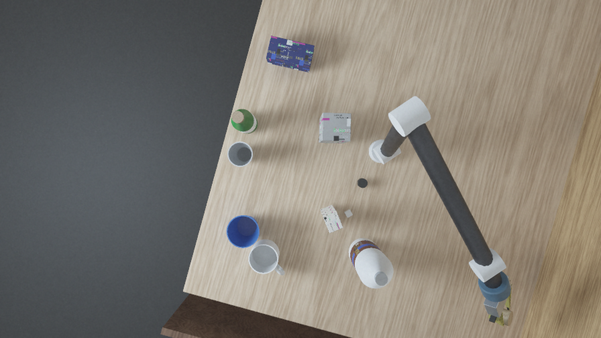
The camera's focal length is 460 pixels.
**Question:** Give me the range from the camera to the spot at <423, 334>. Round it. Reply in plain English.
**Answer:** The range from the camera to the spot at <423, 334> is 1.4 meters.

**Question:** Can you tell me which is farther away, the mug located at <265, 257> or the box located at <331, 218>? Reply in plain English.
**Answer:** Between the box located at <331, 218> and the mug located at <265, 257>, the one that lies farther from the camera is the mug.

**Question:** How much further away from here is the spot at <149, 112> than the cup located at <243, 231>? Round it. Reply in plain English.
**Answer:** The spot at <149, 112> is farther from the camera than the cup located at <243, 231> by 0.8 meters.

